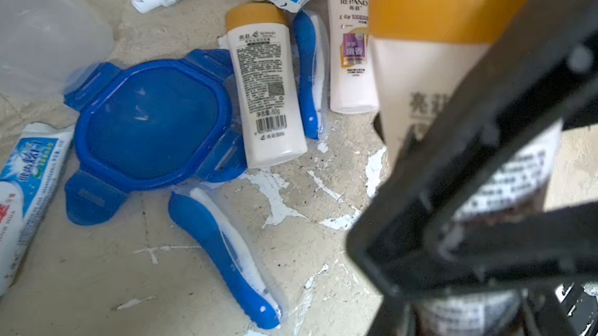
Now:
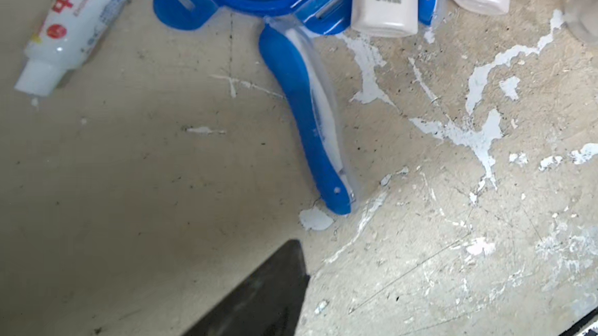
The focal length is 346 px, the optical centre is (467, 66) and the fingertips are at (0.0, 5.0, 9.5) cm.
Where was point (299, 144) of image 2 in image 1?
[223, 282]
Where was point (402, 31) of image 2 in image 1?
[293, 154]
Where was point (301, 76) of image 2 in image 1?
[210, 225]
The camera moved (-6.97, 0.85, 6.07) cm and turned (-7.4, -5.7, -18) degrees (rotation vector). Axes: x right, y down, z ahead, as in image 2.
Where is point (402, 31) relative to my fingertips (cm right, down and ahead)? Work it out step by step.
In image 1: (293, 154)
Lens distortion: small
With the camera's turn undone = (293, 154) rotated by (7.4, 5.7, 18) degrees = (325, 57)
Shift in x = 325 − 402 = -77 px
Pixels from centre = 325 − 467 = -142 px
Depth = (focal length × move right − pixels from centre × move ahead) / shift = (346 × (-6.97) − (-142) × 6.07) / (-77) = (-2411.62 − (-861.94)) / (-77) = -1549.68 / (-77) = 20.1 cm
Right of the camera = (x − centre x) × depth / focal length = (402 − 467) × 20.1 / 346 = -3.8 cm
Down from the camera = (y − centre y) × depth / focal length = (31 − 66) × 20.1 / 346 = -2.0 cm
From the fingertips = (right, down, depth) − fingertips = (-3.8, -2.0, 20.1) − (0.0, 5.0, 9.5) = (-3.8, -7.0, 10.6) cm
Between the fingers? no
